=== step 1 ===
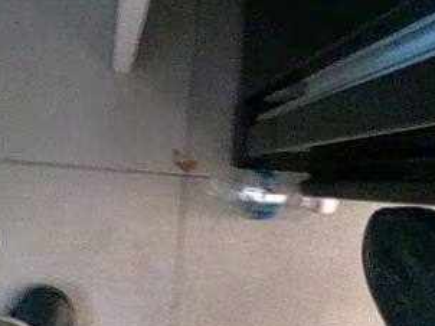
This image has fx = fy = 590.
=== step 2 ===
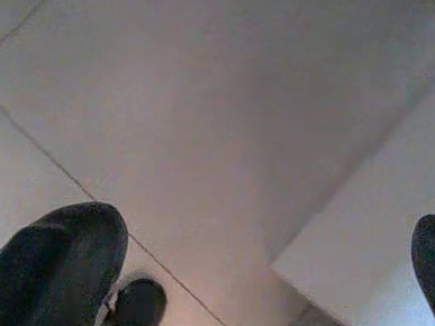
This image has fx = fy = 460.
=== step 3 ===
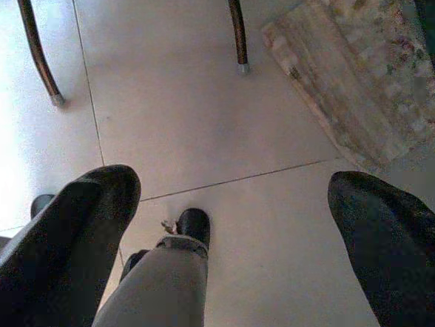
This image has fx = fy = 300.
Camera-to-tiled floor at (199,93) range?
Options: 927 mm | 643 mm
643 mm
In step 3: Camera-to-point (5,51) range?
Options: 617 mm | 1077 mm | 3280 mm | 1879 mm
617 mm
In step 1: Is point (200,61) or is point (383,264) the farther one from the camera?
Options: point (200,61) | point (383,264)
point (200,61)
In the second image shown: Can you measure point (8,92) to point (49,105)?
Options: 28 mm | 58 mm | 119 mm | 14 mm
58 mm
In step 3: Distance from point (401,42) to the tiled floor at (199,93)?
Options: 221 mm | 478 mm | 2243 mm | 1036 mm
478 mm
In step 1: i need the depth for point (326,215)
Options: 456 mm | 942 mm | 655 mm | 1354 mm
655 mm
